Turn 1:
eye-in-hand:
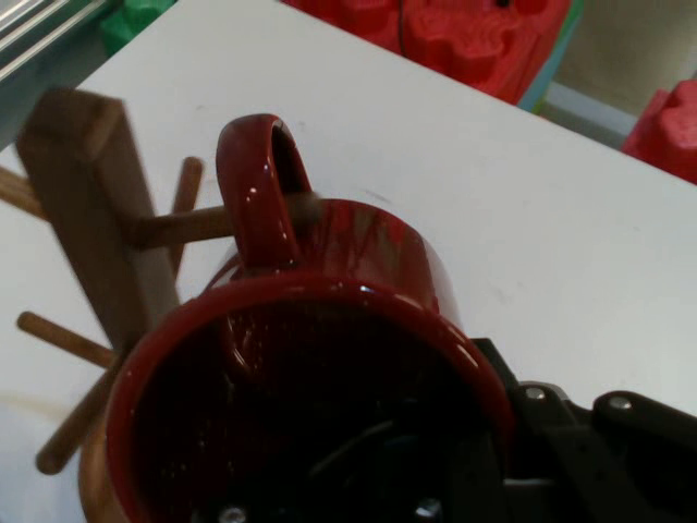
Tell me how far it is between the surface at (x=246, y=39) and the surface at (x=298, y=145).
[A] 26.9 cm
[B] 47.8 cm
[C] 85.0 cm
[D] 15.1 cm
D

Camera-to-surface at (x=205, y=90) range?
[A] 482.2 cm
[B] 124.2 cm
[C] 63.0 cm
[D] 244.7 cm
C

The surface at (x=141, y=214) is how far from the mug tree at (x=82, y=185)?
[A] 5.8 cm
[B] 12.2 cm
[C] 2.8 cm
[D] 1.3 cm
C

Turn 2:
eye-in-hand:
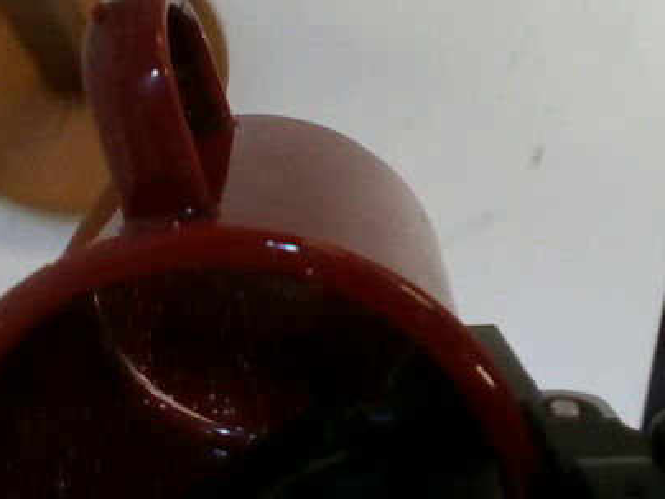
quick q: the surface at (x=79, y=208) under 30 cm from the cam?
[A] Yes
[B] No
B

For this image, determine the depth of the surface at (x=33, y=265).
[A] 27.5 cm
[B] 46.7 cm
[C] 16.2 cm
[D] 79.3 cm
B

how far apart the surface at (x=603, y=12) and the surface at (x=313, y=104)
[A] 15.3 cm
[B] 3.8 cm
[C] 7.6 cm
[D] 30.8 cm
A

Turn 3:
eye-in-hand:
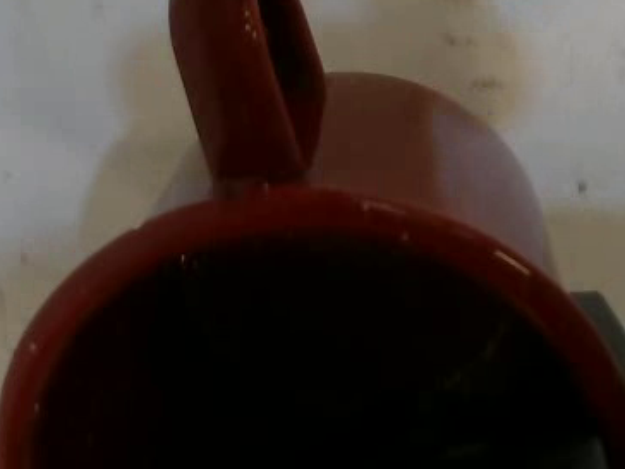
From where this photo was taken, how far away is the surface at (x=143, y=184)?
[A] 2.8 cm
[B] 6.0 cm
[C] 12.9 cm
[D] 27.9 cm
D

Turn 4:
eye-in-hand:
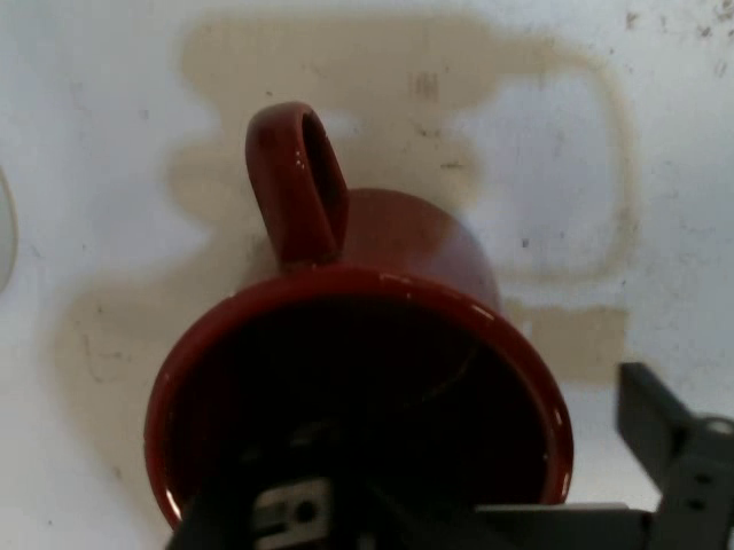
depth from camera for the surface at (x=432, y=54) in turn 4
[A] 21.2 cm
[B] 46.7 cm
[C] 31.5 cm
A

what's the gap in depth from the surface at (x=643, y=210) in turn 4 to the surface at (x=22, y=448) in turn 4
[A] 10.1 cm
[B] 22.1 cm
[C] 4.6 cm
C

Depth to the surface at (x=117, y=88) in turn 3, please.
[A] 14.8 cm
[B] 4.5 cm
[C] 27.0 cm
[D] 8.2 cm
C

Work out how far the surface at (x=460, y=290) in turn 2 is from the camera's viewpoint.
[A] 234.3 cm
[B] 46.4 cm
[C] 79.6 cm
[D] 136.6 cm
B

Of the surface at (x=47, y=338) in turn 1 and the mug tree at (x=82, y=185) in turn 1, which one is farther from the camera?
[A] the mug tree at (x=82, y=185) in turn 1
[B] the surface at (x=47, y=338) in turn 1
B

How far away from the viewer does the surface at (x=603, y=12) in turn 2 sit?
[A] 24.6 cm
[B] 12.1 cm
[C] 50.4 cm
C

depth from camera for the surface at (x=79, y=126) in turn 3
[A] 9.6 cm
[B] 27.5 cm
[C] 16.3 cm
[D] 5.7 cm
B

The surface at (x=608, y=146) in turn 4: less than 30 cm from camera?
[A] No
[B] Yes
B

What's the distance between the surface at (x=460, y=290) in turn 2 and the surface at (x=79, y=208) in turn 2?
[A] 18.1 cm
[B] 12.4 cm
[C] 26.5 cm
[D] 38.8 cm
A

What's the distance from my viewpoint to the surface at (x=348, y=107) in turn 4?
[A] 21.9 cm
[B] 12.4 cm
A

